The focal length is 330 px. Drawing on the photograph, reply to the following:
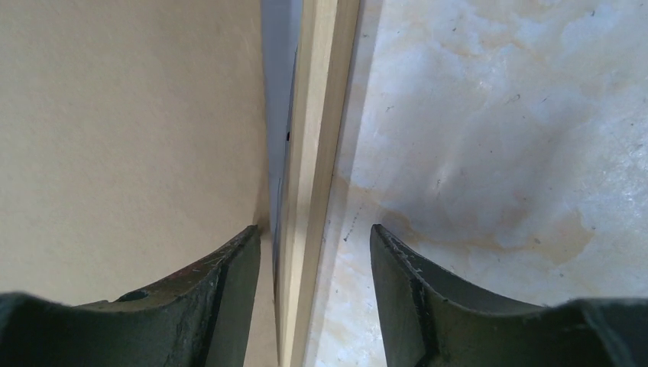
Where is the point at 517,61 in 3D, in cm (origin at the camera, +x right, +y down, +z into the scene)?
(5.9, -3.8, 10.0)

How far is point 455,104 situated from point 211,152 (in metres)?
0.110

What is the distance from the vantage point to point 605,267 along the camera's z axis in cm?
10.5

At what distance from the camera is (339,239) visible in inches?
6.46

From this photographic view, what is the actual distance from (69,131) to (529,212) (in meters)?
0.190

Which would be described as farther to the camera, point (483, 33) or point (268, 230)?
point (268, 230)

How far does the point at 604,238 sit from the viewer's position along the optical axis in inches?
4.03

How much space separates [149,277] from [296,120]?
12.8 cm

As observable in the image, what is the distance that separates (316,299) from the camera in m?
0.189

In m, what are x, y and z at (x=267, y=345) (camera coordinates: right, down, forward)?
(-0.035, 0.099, 0.204)

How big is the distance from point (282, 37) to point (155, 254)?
0.428 feet

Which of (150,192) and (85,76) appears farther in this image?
(150,192)

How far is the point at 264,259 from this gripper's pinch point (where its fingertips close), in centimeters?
4.6

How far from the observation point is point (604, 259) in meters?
0.104

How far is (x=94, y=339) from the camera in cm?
4.4

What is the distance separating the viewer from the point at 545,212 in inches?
4.30

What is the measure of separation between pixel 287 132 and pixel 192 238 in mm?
81

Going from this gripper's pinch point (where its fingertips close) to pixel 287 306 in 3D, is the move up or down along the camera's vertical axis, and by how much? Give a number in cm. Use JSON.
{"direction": "down", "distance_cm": 4.4}

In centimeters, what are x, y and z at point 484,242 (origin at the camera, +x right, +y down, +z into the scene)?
(6.0, 2.2, 12.4)

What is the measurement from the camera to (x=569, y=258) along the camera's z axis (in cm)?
11.0

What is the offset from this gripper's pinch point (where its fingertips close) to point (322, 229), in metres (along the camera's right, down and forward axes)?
(0.003, 0.001, 0.016)

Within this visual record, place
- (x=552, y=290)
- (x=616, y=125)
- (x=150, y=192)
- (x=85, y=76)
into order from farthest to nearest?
1. (x=150, y=192)
2. (x=85, y=76)
3. (x=552, y=290)
4. (x=616, y=125)

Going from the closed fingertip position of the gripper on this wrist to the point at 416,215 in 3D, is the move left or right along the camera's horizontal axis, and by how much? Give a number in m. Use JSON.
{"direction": "right", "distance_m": 0.042}

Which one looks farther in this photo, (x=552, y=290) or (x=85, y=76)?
(x=85, y=76)

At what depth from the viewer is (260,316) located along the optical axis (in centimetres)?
18.8

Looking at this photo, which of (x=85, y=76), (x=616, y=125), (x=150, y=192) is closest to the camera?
(x=616, y=125)
